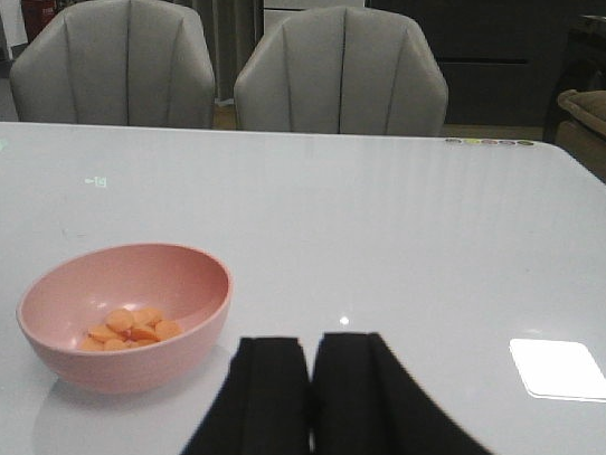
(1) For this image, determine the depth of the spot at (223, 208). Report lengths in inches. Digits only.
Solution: 24.9
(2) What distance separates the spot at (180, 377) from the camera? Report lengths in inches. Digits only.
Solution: 14.8
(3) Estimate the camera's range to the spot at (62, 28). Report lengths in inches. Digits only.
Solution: 51.8
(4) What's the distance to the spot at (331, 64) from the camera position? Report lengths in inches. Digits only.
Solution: 51.2
